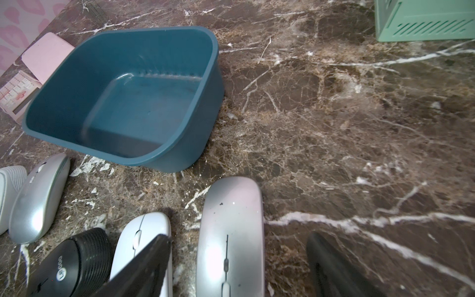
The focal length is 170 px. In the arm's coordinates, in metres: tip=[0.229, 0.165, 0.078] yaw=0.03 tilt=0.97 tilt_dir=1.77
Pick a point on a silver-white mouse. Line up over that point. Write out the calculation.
Silver-white mouse: pixel (230, 260)
Where the gripper would land: (250, 243)
Offset right in the image ≈ -0.017 m
Offset up in the image ≈ -0.011 m
Image right, in the arm's axes = (cos(yaw), sin(yaw)) = (cos(0.03), sin(0.03)) = (1.000, 0.030)
Image up, in the arm's axes = (-sin(yaw), cos(yaw)) = (-0.030, 1.000)
Move = offset right × image right + offset up × image up = -0.017 × (1.000, 0.030) + (-0.011) × (-0.030, 1.000) = (-0.017, -0.012) m
Goal = tip + move = (0.229, 0.165) + (-0.017, -0.012) = (0.212, 0.153) m
Distance to move = √((-0.017)² + (-0.012)²) = 0.021 m
Lined up before the move (within 0.02 m)? 0.021 ≥ 0.02, so no
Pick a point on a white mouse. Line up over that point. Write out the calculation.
White mouse: pixel (149, 225)
Where the gripper would land: (250, 243)
Offset right in the image ≈ -0.102 m
Offset up in the image ≈ 0.014 m
Image right, in the arm's axes = (cos(yaw), sin(yaw)) = (cos(0.03), sin(0.03)) = (1.000, 0.030)
Image up, in the arm's axes = (-sin(yaw), cos(yaw)) = (-0.030, 1.000)
Move = offset right × image right + offset up × image up = -0.102 × (1.000, 0.030) + 0.014 × (-0.030, 1.000) = (-0.102, 0.011) m
Goal = tip + move = (0.229, 0.165) + (-0.102, 0.011) = (0.127, 0.176) m
Distance to move = √((-0.102)² + 0.011²) = 0.103 m
Lined up before the move (within 0.02 m)? 0.103 ≥ 0.02, so no
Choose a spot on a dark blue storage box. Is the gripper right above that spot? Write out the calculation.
Dark blue storage box: pixel (127, 104)
Where the gripper would land: (250, 243)
Offset right in the image ≈ -0.196 m
Offset up in the image ≈ 0.183 m
Image right, in the arm's axes = (cos(yaw), sin(yaw)) = (cos(0.03), sin(0.03)) = (1.000, 0.030)
Image up, in the arm's axes = (-sin(yaw), cos(yaw)) = (-0.030, 1.000)
Move = offset right × image right + offset up × image up = -0.196 × (1.000, 0.030) + 0.183 × (-0.030, 1.000) = (-0.201, 0.177) m
Goal = tip + move = (0.229, 0.165) + (-0.201, 0.177) = (0.028, 0.342) m
Distance to move = √((-0.201)² + 0.177²) = 0.268 m
Lined up (within 0.02 m)? 0.268 ≥ 0.02, so no
